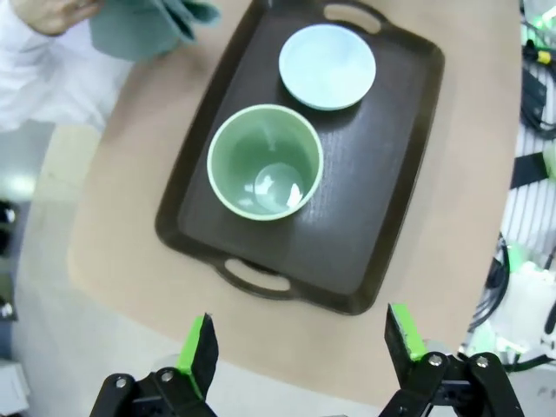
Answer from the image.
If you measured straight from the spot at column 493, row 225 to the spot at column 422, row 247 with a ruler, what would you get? 0.124 m
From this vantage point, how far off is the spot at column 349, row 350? 0.380 m
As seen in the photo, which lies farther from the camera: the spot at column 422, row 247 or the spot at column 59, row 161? The spot at column 59, row 161
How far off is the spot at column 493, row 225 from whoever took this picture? 0.384 m
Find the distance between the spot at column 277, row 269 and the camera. 0.382 m
